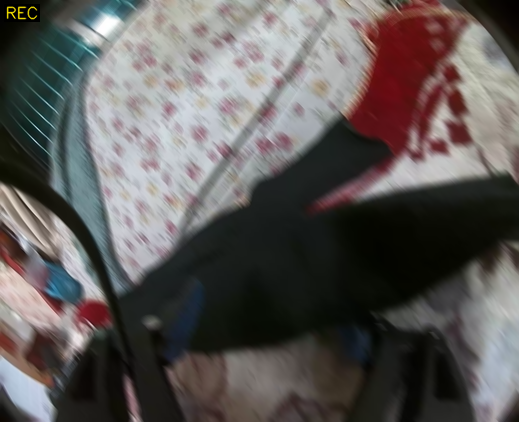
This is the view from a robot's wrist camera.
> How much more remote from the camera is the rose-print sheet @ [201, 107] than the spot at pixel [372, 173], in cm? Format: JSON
{"value_cm": 11.0}
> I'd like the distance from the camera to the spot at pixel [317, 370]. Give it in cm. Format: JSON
{"value_cm": 9.1}
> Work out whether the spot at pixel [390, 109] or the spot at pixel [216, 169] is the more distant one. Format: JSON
{"value": "spot at pixel [216, 169]"}
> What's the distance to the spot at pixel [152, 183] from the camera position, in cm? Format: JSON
{"value_cm": 33.3}
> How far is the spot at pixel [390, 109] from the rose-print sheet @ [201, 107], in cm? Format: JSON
{"value_cm": 28.1}
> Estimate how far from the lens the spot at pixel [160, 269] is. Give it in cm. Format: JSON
{"value_cm": 32.1}
